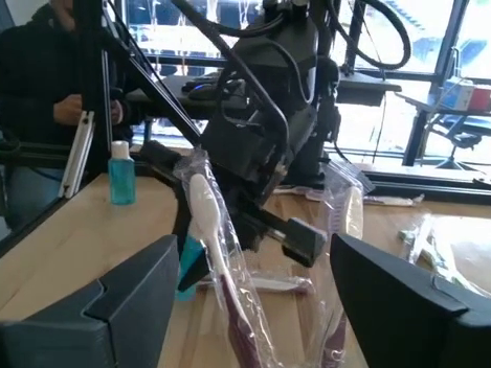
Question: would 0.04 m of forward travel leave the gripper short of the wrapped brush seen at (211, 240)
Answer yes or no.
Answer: Yes.

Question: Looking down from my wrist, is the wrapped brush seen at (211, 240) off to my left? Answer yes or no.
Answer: Yes.

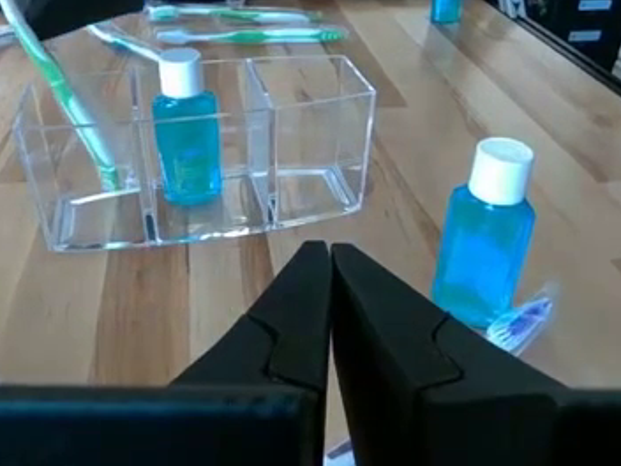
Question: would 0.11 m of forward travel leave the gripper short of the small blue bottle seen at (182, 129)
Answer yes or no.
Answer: Yes.

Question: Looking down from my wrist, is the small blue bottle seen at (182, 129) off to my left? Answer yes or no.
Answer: Yes.

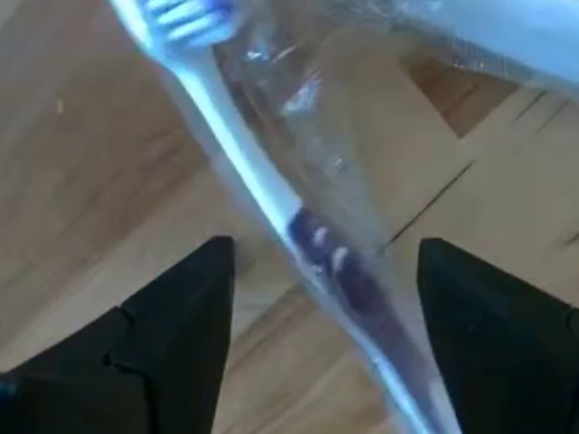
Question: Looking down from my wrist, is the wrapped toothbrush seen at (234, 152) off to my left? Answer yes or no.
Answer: Yes.

